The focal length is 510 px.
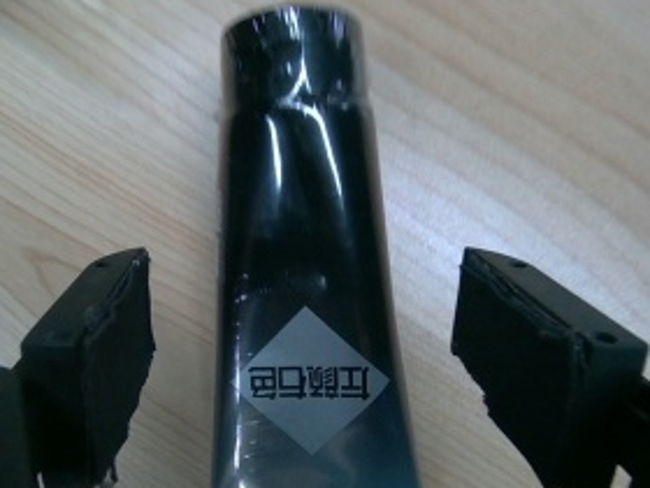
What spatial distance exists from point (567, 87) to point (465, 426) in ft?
0.348

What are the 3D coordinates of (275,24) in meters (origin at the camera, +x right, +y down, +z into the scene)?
(-0.012, -0.052, 0.119)

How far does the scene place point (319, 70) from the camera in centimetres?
12.1

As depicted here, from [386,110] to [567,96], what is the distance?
0.055 metres

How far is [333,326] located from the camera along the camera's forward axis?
123 millimetres

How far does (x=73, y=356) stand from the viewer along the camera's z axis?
6.3 centimetres

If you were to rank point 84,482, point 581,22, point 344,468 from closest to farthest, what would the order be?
point 84,482 < point 344,468 < point 581,22

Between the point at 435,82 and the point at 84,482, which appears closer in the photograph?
the point at 84,482

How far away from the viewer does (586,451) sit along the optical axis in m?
0.076

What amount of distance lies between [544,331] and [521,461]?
9.2 cm

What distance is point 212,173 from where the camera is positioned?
15.2 centimetres

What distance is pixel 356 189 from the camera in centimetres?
12.4

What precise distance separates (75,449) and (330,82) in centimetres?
9.5

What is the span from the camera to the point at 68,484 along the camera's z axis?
0.066 m

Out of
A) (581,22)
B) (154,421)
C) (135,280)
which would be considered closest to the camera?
(135,280)

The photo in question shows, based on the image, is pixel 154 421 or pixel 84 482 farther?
pixel 154 421

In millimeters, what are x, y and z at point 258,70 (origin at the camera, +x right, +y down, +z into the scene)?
(-16, -41, 120)

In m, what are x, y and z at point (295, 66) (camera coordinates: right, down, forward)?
(-0.007, -0.042, 0.120)

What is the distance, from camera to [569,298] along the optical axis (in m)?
0.083

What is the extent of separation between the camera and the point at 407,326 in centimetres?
15.2

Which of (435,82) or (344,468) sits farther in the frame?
(435,82)

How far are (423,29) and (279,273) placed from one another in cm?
9.3

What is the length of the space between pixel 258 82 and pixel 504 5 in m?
0.090
